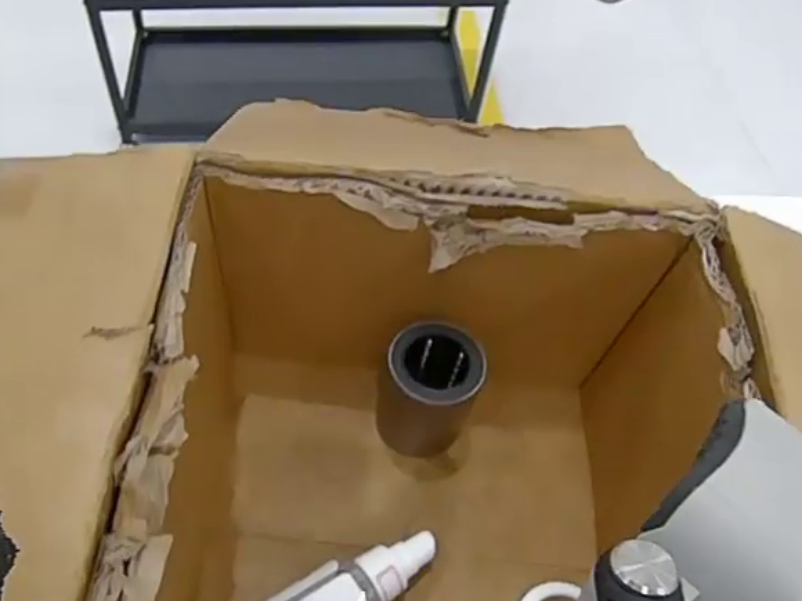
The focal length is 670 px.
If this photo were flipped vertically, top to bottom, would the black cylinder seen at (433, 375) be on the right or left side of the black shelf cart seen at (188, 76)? right
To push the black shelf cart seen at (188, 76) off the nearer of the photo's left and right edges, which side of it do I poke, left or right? right
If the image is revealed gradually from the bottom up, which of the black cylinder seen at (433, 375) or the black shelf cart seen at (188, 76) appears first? the black cylinder
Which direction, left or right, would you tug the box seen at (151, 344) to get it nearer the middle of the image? right
